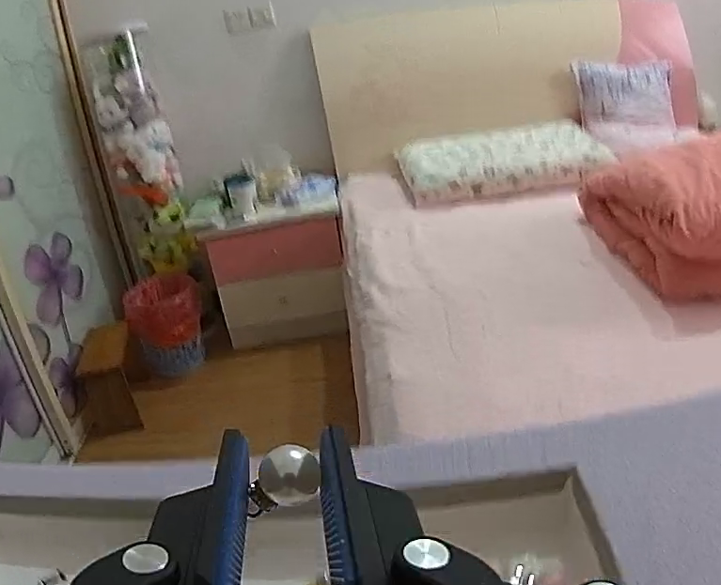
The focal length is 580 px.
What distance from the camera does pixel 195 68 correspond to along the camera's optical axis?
196.5cm

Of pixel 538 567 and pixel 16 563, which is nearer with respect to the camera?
pixel 538 567

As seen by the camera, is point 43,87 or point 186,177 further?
point 186,177

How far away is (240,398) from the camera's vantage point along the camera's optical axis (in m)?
1.74

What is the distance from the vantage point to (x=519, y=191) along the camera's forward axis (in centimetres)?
167.0

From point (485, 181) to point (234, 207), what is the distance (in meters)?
0.84

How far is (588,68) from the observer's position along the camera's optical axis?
6.218 ft

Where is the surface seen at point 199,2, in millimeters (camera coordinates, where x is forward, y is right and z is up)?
(1870, -556, 1064)

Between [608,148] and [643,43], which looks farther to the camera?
[643,43]

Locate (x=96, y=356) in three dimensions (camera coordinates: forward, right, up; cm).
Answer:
(164.9, -80.7, -19.7)

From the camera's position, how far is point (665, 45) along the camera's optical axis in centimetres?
192.4

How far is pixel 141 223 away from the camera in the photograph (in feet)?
6.65

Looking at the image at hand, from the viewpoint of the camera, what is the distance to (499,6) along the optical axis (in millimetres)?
1884

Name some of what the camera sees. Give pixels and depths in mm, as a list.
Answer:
- tray [586,517]: 224 mm
- pearl earring [288,474]: 117 mm

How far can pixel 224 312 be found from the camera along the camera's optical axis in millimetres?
1955

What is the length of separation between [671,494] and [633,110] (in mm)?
1976

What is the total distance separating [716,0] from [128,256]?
2.75 meters

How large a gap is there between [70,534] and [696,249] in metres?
1.05
